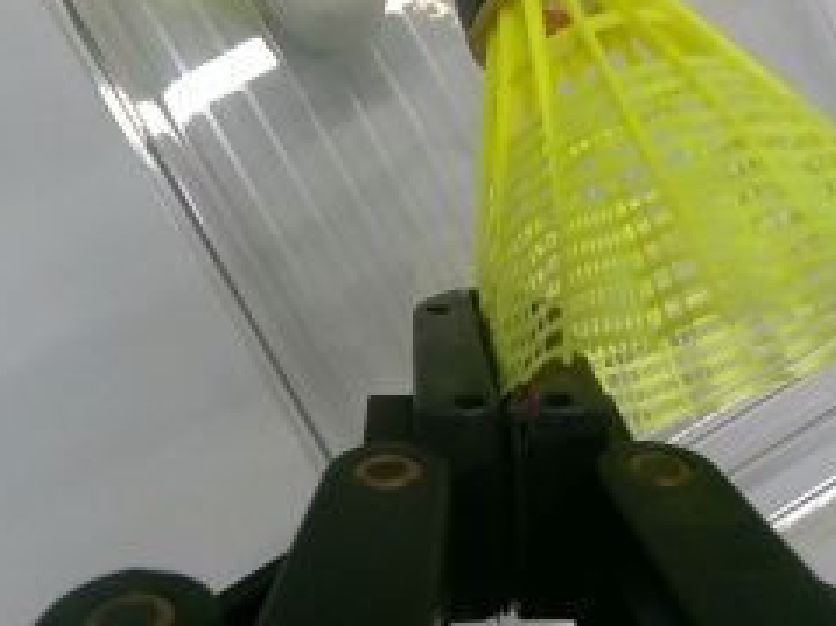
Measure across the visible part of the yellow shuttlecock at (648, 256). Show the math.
Physical size: about 4.2 cm
Edges: (569, 358), (781, 89)
Size in pixels = sqrt((781 - 569)^2 + (358 - 89)^2) = 342 px
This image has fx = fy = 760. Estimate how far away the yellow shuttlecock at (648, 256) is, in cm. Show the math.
Depth = focal length * physical size / size in pixels = 760 * 4.2 / 342 = 9.3 cm
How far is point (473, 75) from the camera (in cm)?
17.9
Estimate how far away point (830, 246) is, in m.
0.09
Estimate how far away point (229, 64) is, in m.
0.17
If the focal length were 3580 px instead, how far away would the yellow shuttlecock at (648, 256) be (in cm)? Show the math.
Depth = focal length * physical size / size in pixels = 3580 * 4.2 / 342 = 44.0 cm
